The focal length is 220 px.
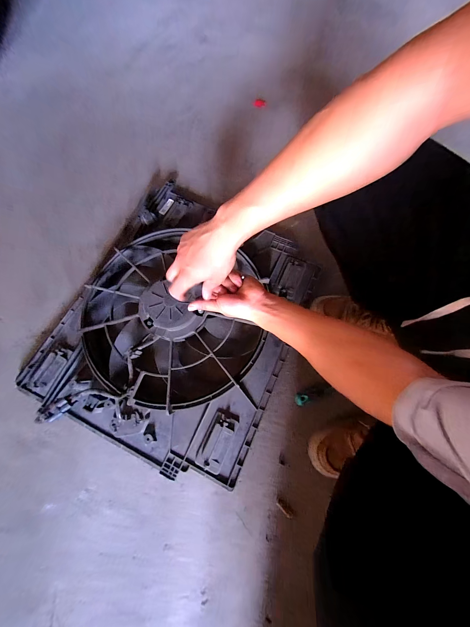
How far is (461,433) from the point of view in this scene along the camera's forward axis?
0.19m

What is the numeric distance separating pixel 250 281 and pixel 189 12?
127.8 cm

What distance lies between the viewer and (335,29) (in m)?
1.10

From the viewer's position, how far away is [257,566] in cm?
46.1

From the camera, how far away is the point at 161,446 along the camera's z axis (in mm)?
499

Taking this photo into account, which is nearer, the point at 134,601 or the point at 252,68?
the point at 134,601

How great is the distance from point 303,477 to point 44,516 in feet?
1.91

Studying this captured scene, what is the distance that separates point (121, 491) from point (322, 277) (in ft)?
2.37

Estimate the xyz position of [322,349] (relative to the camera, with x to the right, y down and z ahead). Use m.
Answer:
(0.126, 0.051, 0.313)

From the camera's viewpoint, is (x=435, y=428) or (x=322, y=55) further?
(x=322, y=55)

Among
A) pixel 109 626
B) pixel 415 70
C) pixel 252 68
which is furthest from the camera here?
pixel 252 68

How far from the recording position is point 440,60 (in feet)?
0.58

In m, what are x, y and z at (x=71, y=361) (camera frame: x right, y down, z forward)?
(-0.410, 0.120, 0.544)

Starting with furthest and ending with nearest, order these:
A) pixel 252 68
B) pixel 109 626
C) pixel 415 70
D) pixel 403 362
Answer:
pixel 252 68, pixel 109 626, pixel 403 362, pixel 415 70

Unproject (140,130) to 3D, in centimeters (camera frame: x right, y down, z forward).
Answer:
(-36.4, -70.7, 84.0)

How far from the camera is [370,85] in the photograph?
205 millimetres

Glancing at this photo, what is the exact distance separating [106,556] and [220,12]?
6.019 ft

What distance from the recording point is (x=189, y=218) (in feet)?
2.21

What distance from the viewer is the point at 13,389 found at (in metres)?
0.55

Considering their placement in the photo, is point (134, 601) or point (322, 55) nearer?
point (134, 601)

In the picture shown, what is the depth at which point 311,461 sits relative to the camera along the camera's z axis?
48.9cm

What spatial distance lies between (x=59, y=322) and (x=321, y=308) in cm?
69.7

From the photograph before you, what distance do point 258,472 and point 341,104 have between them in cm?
64.4
